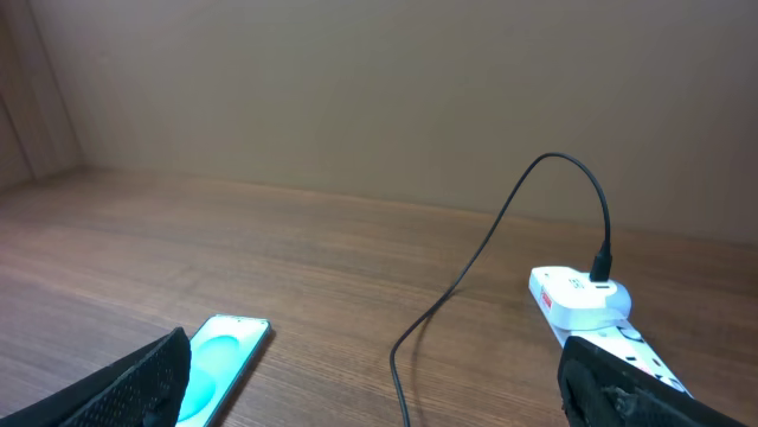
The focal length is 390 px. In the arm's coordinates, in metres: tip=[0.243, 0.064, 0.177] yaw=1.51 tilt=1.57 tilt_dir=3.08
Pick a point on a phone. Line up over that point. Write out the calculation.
Phone: pixel (227, 342)
Where the gripper would land: below the image
Offset right in the image: about -0.141 m
Offset up in the image: about 0.199 m
Image right, in the arm's axes = (cos(yaw), sin(yaw)) = (cos(1.51), sin(1.51)) = (0.061, 0.998)
Image up, in the arm's axes = (-sin(yaw), cos(yaw)) = (-0.998, 0.061)
Move = offset right * image right + offset up * image up = -0.141 * (0.061, 0.998) + 0.199 * (-0.998, 0.061) = (-0.207, -0.129) m
New position = tip + move = (0.243, 0.064) + (-0.207, -0.129) = (0.036, -0.065) m
Distance to move = sqrt((-0.207)^2 + (-0.129)^2) = 0.244 m
Lined up to begin with (within 0.02 m)? 0.244 >= 0.02, so no
